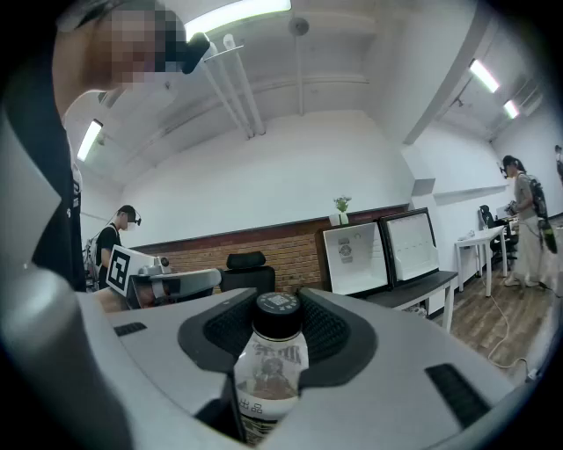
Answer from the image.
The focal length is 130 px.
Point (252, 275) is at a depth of 118 cm.
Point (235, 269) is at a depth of 117 cm.
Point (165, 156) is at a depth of 197 cm.
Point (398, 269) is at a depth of 63 cm.
